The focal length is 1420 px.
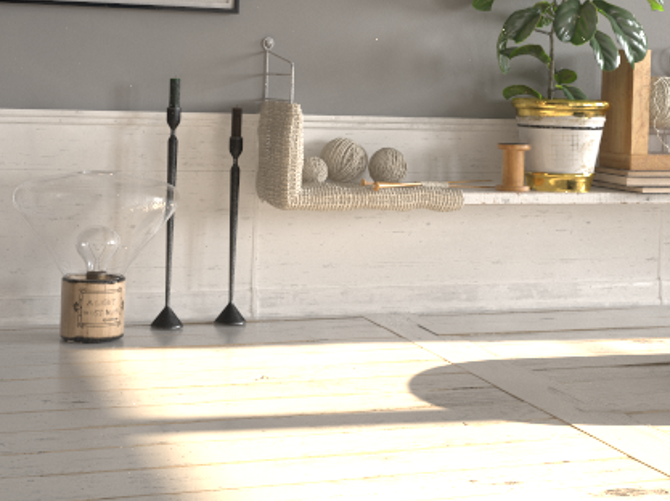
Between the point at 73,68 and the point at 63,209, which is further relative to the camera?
the point at 73,68

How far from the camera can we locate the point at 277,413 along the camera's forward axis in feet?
10.1

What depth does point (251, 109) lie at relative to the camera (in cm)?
417

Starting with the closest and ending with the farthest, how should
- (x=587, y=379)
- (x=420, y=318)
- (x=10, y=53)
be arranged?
1. (x=587, y=379)
2. (x=10, y=53)
3. (x=420, y=318)

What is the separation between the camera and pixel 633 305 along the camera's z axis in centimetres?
461

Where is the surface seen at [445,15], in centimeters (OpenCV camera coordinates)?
(34, -72, 432)

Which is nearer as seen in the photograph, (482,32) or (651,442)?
(651,442)

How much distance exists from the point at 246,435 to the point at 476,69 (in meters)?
1.85

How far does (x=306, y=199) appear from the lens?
155 inches

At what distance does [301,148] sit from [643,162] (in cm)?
111

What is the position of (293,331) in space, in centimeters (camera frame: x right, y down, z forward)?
(-11, 22, 402)

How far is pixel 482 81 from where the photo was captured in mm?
4386

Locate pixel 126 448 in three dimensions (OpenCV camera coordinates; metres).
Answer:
(-0.39, 0.37, 2.78)

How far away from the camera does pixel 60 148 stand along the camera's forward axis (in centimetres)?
402

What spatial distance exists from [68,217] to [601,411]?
1.41m

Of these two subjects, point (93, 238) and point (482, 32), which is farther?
point (482, 32)

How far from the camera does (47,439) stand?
9.34 feet

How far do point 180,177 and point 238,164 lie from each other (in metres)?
0.17

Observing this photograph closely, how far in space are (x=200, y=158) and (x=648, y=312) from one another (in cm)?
149

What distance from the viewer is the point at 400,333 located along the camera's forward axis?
4.02 metres

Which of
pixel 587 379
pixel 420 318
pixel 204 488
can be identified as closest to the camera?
pixel 204 488

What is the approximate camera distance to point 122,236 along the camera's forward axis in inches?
145

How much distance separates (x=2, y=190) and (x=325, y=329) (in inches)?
38.2
